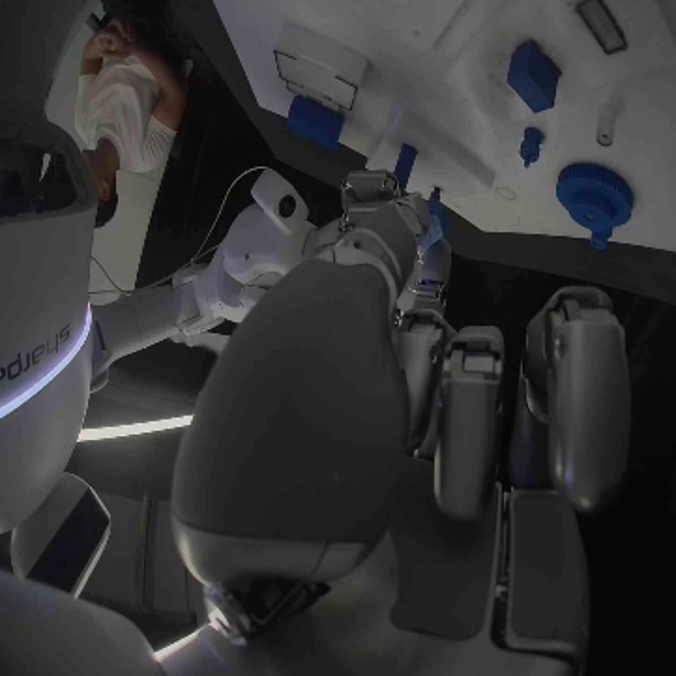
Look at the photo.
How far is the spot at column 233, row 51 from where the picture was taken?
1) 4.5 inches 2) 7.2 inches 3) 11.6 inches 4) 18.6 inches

2

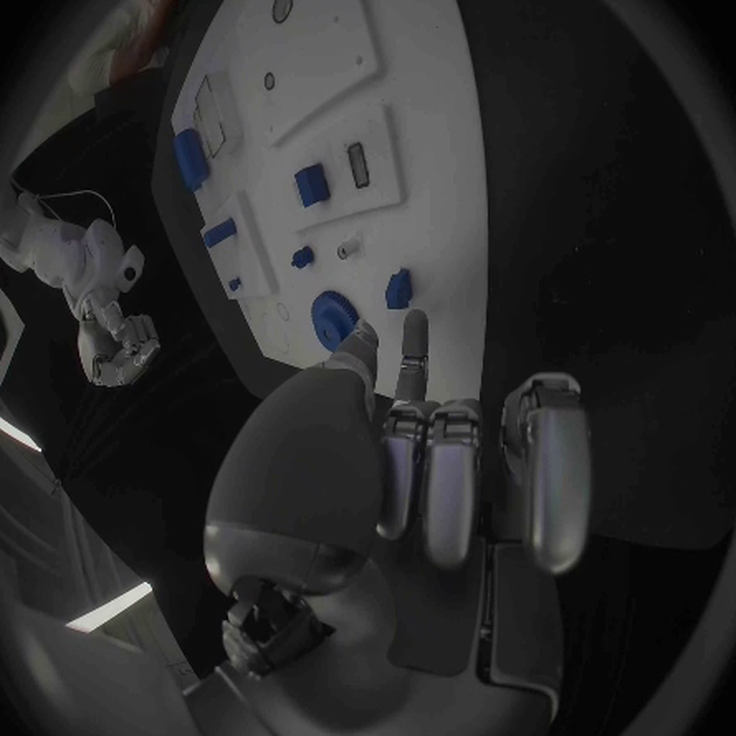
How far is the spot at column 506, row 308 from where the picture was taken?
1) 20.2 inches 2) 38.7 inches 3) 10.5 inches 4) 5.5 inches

4

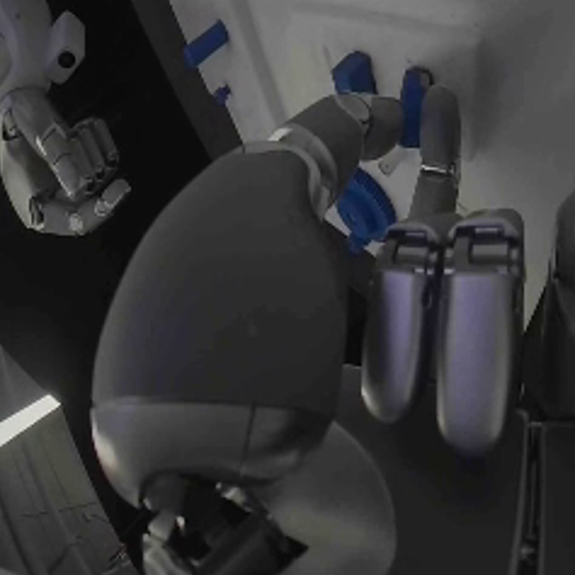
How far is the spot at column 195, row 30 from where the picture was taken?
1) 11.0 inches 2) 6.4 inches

1

